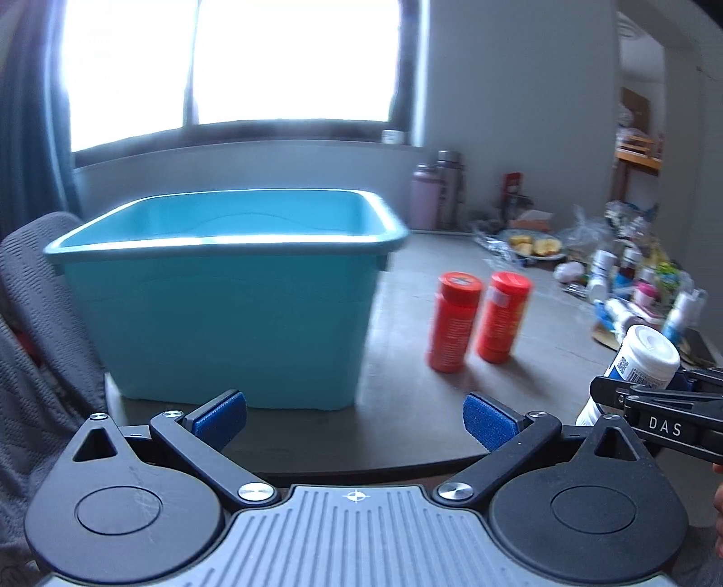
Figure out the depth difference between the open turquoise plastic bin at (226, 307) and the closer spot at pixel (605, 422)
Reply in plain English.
By about 0.162 m.

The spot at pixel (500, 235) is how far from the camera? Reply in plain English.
Looks like 0.868 m.

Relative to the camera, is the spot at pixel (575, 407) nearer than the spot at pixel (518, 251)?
yes

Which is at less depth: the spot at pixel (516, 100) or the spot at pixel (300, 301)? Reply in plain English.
That would be the spot at pixel (300, 301).

